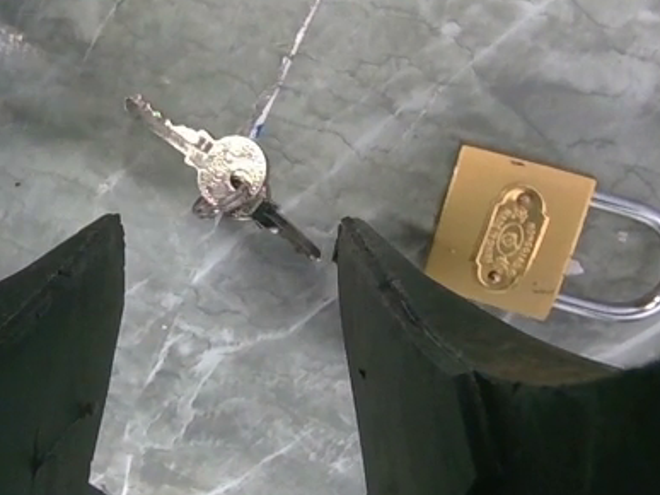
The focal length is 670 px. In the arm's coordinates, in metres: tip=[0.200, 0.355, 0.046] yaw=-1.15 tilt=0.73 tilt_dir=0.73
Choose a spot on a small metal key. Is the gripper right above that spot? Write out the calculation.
Small metal key: at (232, 168)
Where the gripper would land: (269, 195)
Error right in the picture ≈ -0.009 m
Error up in the picture ≈ 0.007 m
Picture right, in the arm's axes = (cos(yaw), sin(yaw)) = (cos(-1.15), sin(-1.15)) = (0.408, -0.913)
Picture up, in the arm's axes = (-sin(yaw), cos(yaw)) = (0.913, 0.408)
Move = error right × picture right + error up × picture up = -0.009 × (0.408, -0.913) + 0.007 × (0.913, 0.408) = (0.003, 0.011) m
New position = tip + move = (0.200, 0.355) + (0.003, 0.011) = (0.203, 0.366) m
Length of the move = √(0.003² + 0.011²) = 0.011 m
Lined up (within 0.02 m)? 0.011 < 0.02, so yes
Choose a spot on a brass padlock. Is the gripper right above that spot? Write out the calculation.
Brass padlock: at (512, 215)
Where the gripper would land: (269, 195)
Error right in the picture ≈ 0.061 m
Error up in the picture ≈ 0.002 m
Picture right, in the arm's axes = (cos(yaw), sin(yaw)) = (cos(-1.15), sin(-1.15)) = (0.408, -0.913)
Picture up, in the arm's axes = (-sin(yaw), cos(yaw)) = (0.913, 0.408)
Move = error right × picture right + error up × picture up = 0.061 × (0.408, -0.913) + 0.002 × (0.913, 0.408) = (0.027, -0.055) m
New position = tip + move = (0.200, 0.355) + (0.027, -0.055) = (0.227, 0.300) m
Length of the move = √(0.027² + (-0.055)²) = 0.061 m
Lined up (within 0.02 m)? 0.061 ≥ 0.02, so no
